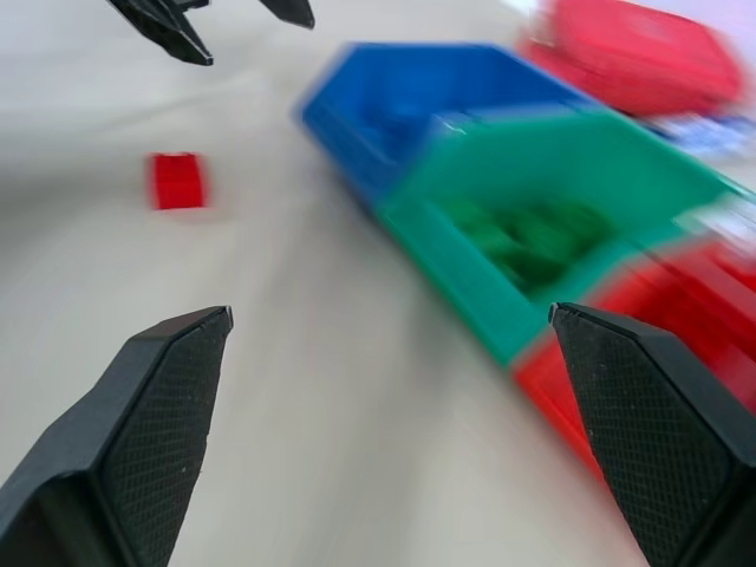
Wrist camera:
| object width the red block located at (177, 180) | 3.0 cm. |
| the red block located at (177, 180) camera distance | 27.4 cm. |
